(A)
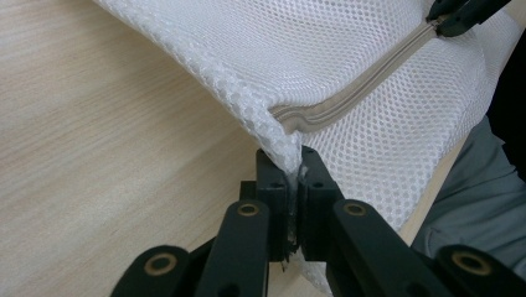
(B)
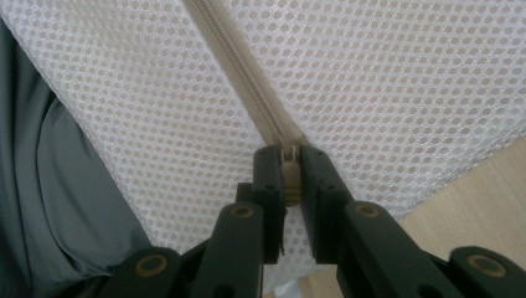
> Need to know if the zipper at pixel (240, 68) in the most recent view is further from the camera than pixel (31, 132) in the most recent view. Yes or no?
No.
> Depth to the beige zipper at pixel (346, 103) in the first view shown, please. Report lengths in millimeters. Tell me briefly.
Looks like 150 millimeters.
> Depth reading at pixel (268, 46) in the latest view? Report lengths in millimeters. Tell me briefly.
109 millimeters or so.
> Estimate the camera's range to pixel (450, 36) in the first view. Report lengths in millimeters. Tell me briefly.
198 millimeters.
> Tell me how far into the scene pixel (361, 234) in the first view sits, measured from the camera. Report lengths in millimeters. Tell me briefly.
The camera is 60 millimeters from pixel (361, 234) in the first view.
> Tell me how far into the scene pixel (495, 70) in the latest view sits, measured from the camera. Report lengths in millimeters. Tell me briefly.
The depth is 114 millimeters.
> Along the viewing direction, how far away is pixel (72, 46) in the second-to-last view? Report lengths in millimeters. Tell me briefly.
Somewhere near 132 millimeters.
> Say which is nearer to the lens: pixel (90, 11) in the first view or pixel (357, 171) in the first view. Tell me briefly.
The nearer one is pixel (357, 171) in the first view.
